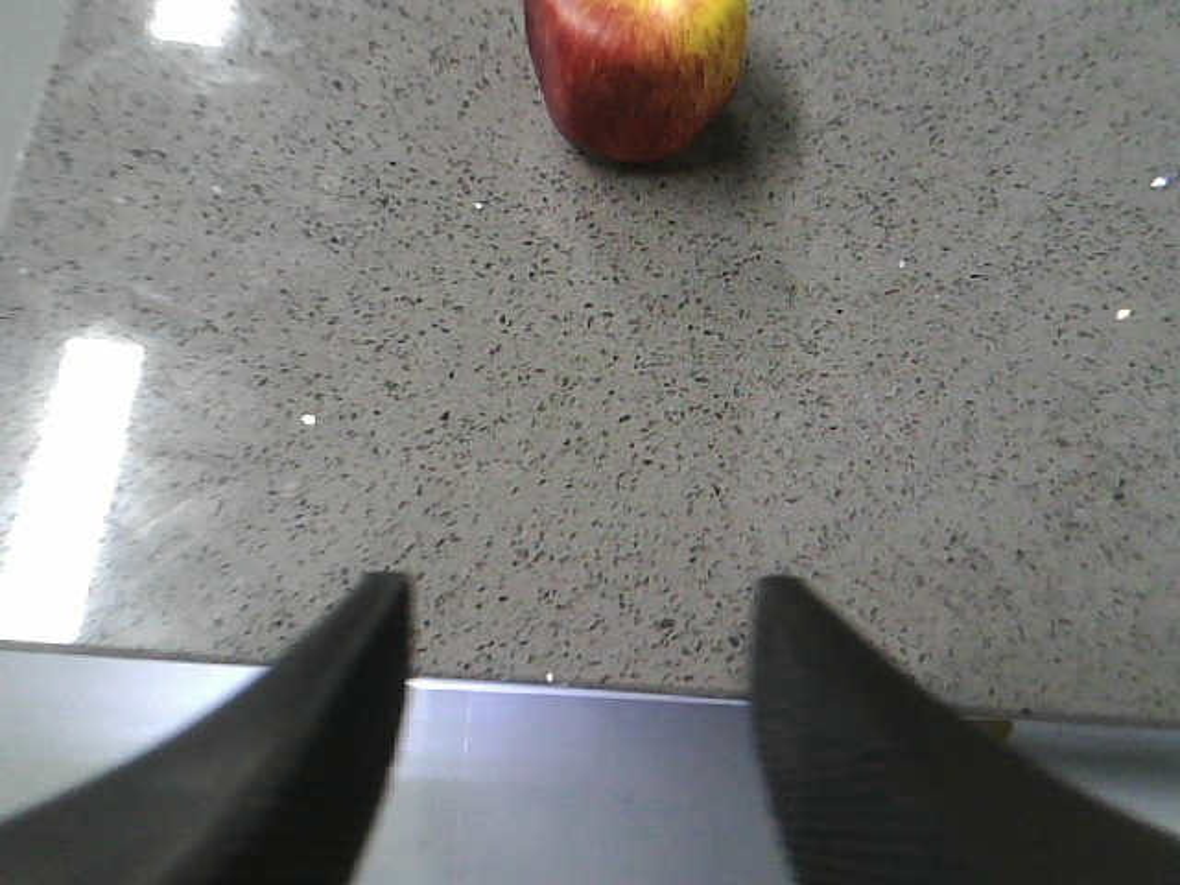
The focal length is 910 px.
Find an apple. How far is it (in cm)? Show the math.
Position in the image: (637, 74)
Edges: (539, 81), (736, 81)
Size in the image = 736 - 539 = 197 px
True size ≈ 6.2 cm
Depth = focal length × true size / size in the image = 910 × 6.2 / 197 = 28.6 cm
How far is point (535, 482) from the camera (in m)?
0.277
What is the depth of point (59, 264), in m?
0.288
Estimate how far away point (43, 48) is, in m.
0.314
